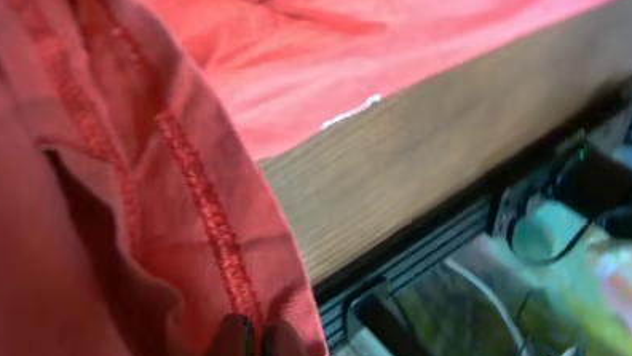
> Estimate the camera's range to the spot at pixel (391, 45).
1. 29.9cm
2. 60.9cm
1. 29.9cm
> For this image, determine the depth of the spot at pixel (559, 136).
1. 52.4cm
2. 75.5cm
1. 52.4cm
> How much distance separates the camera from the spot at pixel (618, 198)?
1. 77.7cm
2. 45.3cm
2. 45.3cm
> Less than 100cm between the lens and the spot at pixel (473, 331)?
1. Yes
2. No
2. No
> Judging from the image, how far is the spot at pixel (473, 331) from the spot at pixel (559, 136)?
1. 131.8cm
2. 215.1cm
1. 131.8cm
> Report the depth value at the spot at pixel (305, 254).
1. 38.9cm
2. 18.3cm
1. 38.9cm
